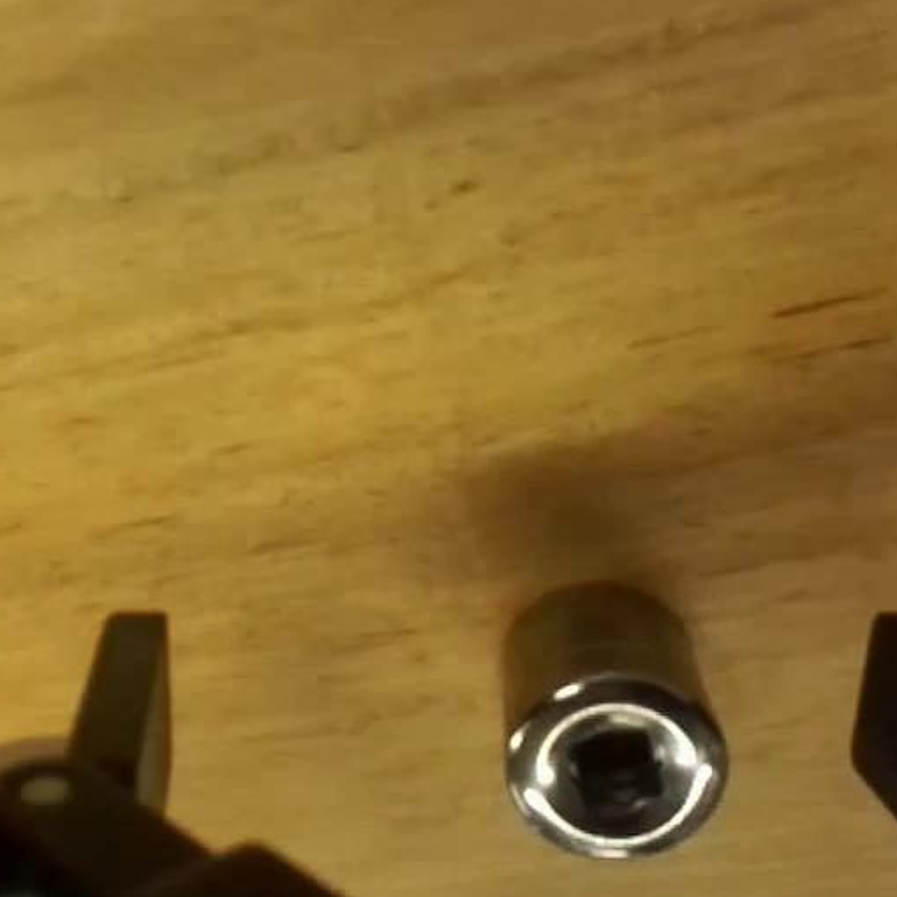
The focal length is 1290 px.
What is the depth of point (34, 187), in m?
0.175
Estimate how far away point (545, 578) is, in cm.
18.4
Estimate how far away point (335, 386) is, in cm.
17.9
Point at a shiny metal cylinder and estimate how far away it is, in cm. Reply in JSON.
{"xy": [614, 732], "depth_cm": 15.9}
